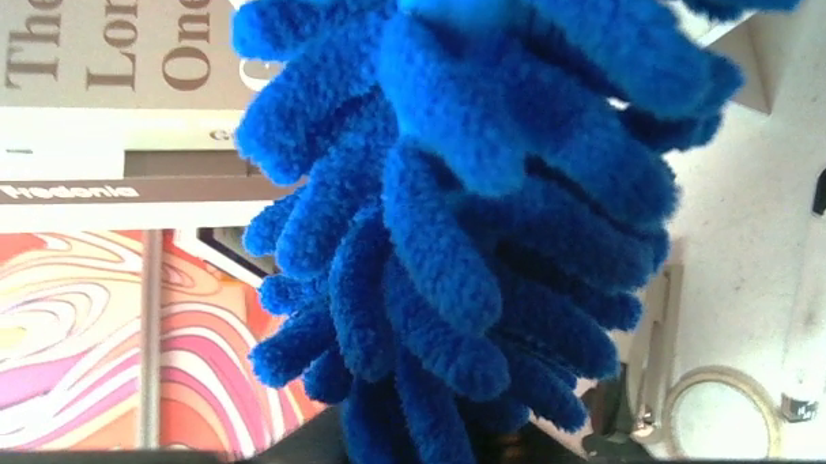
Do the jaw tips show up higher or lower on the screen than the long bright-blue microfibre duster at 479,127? The jaw tips are lower in the picture.
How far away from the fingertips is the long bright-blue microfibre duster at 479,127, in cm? Something like 9.0cm.
